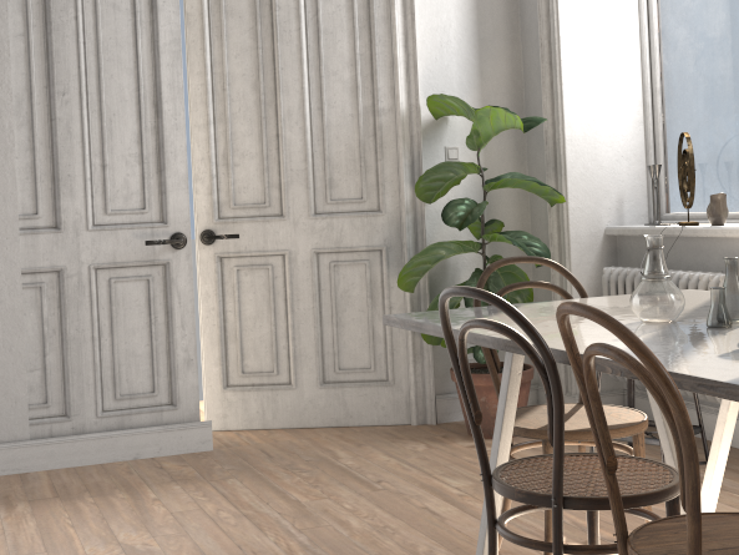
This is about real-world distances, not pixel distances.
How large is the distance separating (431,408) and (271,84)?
182 centimetres

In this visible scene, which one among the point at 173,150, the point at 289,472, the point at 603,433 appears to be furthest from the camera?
the point at 173,150

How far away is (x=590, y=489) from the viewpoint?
2.57m

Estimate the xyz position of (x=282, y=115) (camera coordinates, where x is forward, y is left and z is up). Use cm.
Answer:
(551, 44, 81)

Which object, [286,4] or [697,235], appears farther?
[286,4]

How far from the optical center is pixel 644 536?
7.22ft

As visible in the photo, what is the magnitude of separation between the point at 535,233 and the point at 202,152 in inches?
69.2

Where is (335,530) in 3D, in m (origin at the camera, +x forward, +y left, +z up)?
(3.85, 0.12, -0.87)

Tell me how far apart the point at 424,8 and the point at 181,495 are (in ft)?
8.84

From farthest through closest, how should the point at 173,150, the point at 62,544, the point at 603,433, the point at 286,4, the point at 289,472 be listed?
the point at 286,4, the point at 173,150, the point at 289,472, the point at 62,544, the point at 603,433

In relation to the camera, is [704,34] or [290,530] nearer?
[290,530]

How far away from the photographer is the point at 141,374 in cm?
511

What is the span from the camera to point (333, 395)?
5.61m

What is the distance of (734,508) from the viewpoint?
3.98 metres

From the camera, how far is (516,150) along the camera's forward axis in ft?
18.9

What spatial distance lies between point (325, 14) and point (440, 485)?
8.03ft

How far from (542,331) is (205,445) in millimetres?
2755

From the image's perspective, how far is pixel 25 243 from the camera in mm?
4861

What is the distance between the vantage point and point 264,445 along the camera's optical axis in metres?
5.25

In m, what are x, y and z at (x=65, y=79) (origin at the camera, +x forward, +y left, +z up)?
(4.89, 1.38, 0.90)

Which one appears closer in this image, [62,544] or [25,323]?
[62,544]

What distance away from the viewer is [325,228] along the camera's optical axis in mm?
5549

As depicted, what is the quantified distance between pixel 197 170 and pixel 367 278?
3.34ft
